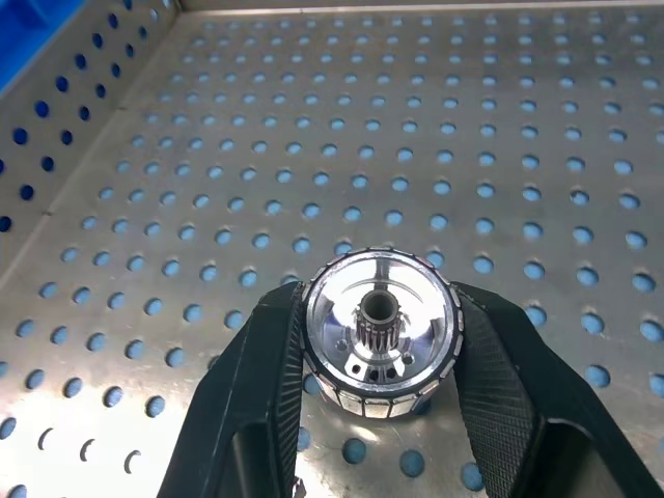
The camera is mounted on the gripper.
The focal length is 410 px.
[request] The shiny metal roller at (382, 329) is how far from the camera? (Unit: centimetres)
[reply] About 8.6cm
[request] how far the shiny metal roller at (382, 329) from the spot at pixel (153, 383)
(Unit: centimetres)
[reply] About 8.5cm
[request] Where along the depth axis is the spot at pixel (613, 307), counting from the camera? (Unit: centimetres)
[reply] About 12.4cm
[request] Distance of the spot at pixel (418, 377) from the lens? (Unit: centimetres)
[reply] About 8.6cm
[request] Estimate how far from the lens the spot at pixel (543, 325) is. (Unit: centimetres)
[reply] About 12.4cm
